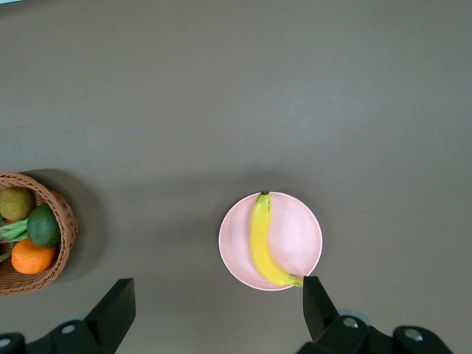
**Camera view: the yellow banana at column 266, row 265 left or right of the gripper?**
right

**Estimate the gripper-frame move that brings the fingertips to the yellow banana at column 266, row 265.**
6.9 cm to the right, 15.1 cm down and 36.8 cm forward

